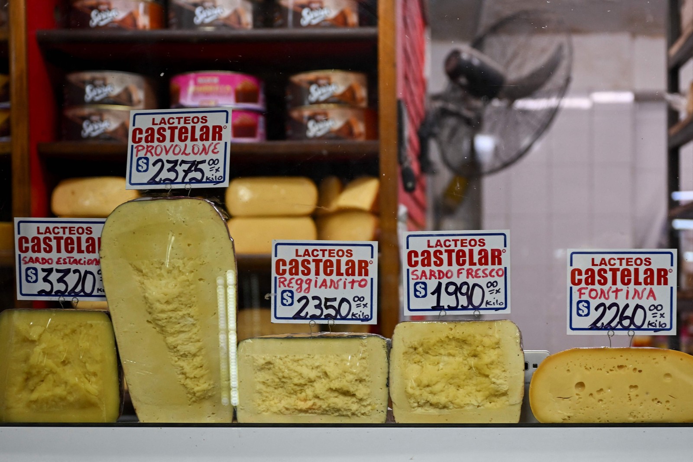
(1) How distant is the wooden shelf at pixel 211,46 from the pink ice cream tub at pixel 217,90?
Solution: 84 mm
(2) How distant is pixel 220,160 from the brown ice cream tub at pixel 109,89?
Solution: 307 mm
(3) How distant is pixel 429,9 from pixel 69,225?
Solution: 749 mm
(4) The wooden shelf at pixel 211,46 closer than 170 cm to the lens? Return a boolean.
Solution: true
